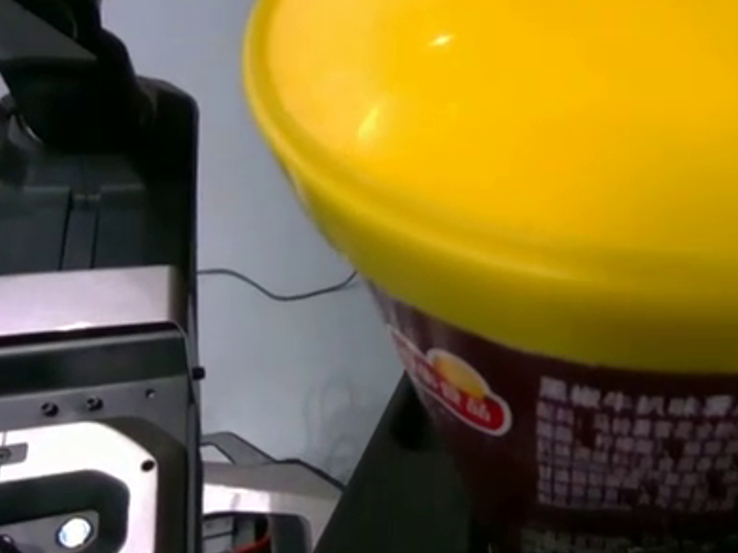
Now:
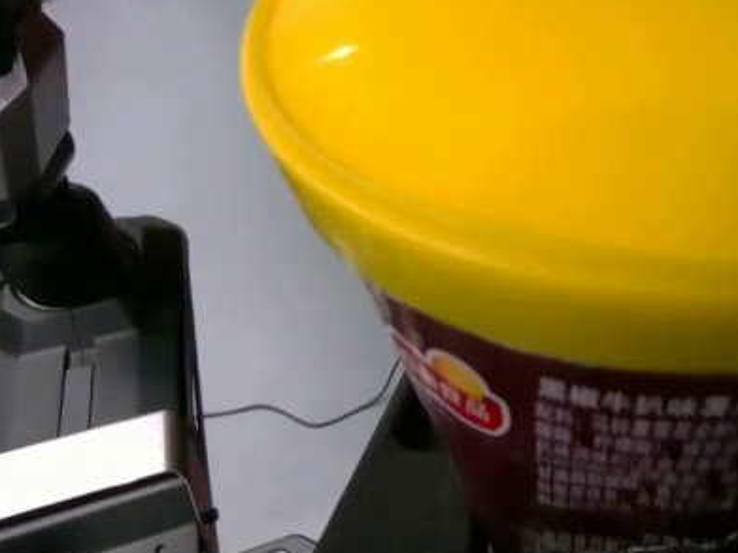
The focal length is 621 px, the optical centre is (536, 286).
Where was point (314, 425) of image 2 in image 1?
[279, 298]
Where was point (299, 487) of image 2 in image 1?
[257, 352]
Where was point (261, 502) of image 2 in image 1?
[217, 360]
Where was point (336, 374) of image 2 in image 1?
[307, 255]
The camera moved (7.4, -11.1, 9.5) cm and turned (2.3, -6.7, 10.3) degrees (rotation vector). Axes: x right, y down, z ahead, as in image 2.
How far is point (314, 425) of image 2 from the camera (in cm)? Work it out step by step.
In image 1: (279, 298)
Lens distortion: small
Without the rotation = (279, 298) rotated by (-2.3, 6.7, -10.3) degrees = (368, 360)
Disparity in y = 360 − 425 = -65 px
Pixels from centre = 360 − 286 = 74 px
Depth = (focal length × move down − pixels from centre × move ahead) / disparity = (621 × (-11.1) − 74 × 9.5) / (-65) = (-6893.1 − 703) / (-65) = -7596.1 / (-65) = 116.9 cm
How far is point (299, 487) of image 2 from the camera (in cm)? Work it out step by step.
In image 1: (257, 352)
Lens distortion: small
Without the rotation = (257, 352) rotated by (-2.3, 6.7, -10.3) degrees = (356, 415)
Disparity in y = 415 − 487 = -72 px
Pixels from centre = 415 − 286 = 129 px
Depth = (focal length × move down − pixels from centre × move ahead) / disparity = (621 × (-11.1) − 129 × 9.5) / (-72) = (-6893.1 − 1225.5) / (-72) = -8118.6 / (-72) = 112.8 cm
